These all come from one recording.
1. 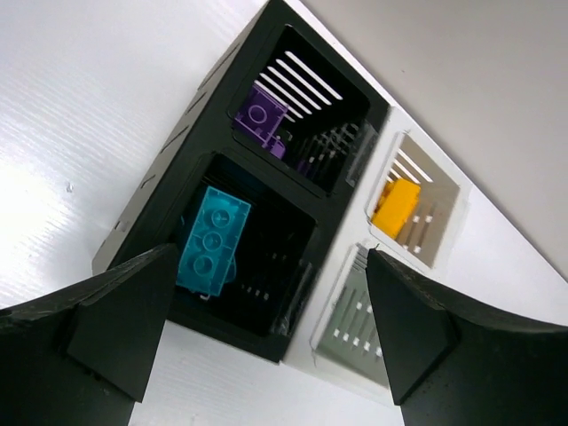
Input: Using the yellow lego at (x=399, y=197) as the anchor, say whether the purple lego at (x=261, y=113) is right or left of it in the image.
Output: left
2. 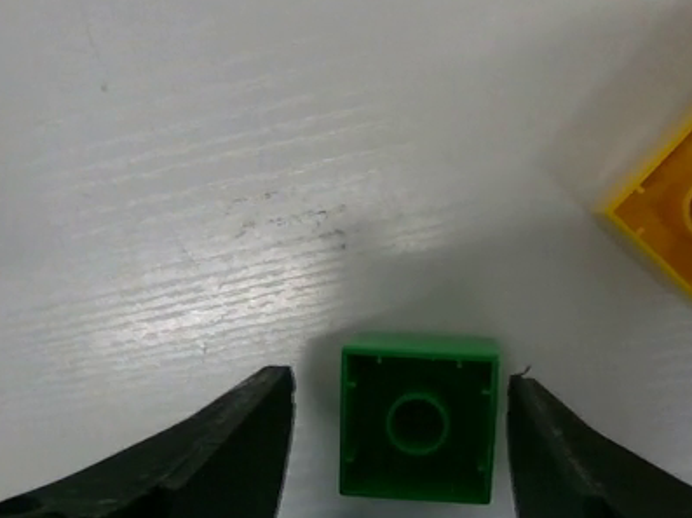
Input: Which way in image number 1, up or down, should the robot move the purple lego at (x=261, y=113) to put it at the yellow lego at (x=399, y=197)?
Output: down
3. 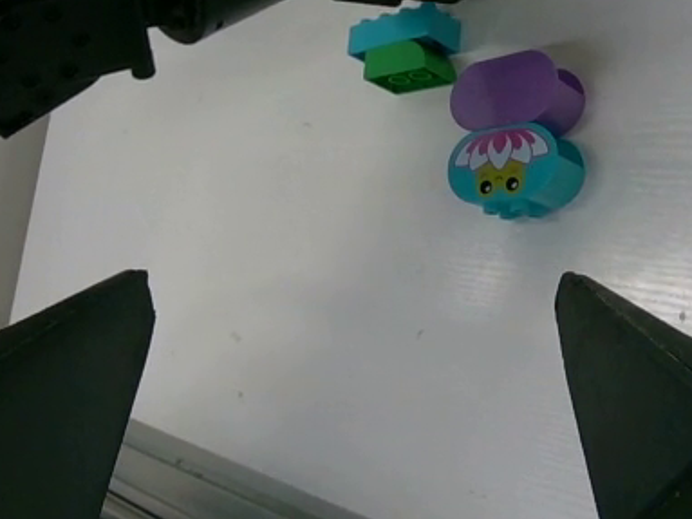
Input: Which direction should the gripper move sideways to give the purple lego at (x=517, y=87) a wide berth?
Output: left
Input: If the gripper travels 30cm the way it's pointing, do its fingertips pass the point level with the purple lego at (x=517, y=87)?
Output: Yes
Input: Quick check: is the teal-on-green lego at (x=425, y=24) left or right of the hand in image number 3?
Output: right
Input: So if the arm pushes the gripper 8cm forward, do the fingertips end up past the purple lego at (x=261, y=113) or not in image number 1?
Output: No
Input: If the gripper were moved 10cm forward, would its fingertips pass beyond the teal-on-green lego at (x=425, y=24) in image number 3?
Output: No
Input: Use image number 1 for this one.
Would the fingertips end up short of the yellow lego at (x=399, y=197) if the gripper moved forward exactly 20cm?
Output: No
